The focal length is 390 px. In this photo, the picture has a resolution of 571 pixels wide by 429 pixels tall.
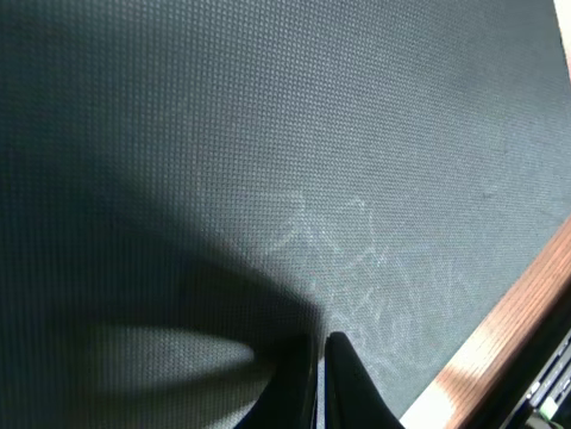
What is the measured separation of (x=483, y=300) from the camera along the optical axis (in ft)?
0.40

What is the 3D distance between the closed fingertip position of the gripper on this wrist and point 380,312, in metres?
0.02

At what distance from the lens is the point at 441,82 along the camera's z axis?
9.3cm

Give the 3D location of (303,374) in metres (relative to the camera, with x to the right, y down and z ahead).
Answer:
(0.004, 0.029, 0.071)

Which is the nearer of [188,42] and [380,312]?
[188,42]

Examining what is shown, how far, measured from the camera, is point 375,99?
0.09 meters

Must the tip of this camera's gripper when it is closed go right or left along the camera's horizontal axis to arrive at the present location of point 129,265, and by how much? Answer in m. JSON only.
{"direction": "left", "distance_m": 0.035}

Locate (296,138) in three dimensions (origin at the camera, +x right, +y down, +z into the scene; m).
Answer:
(0.002, -0.015, 0.079)

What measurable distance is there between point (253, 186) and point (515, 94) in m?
0.08

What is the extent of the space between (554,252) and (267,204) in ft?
0.95

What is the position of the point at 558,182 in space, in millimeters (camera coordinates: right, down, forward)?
(95, -11, 126)

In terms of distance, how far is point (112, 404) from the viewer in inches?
2.95

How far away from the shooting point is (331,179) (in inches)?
3.36

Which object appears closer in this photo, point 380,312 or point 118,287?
point 118,287

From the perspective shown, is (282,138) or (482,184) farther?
(482,184)

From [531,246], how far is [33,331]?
142 mm

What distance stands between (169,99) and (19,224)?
0.098 feet

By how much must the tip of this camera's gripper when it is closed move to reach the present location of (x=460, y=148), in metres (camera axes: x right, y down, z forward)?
(0.040, -0.052, 0.006)

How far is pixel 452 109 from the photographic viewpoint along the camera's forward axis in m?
0.10

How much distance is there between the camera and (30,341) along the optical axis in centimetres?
6.6

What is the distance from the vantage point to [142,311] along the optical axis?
0.240ft

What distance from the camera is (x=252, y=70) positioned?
2.83 inches

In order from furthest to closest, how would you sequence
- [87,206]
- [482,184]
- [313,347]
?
[482,184] > [313,347] > [87,206]

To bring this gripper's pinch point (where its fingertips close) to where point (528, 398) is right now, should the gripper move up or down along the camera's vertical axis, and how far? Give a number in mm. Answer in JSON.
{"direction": "down", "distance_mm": 105}

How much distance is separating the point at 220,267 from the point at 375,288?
4.2 centimetres

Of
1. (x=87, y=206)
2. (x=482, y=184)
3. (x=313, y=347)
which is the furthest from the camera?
(x=482, y=184)

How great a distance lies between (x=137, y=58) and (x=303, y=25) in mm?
32
